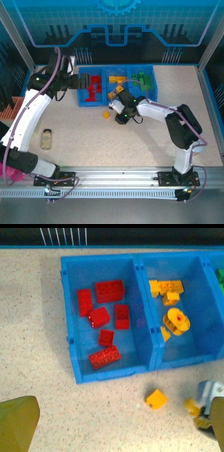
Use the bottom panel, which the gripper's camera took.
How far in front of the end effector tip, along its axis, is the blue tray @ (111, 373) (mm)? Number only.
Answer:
213
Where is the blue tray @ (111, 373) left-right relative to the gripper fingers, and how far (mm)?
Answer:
23 to the left
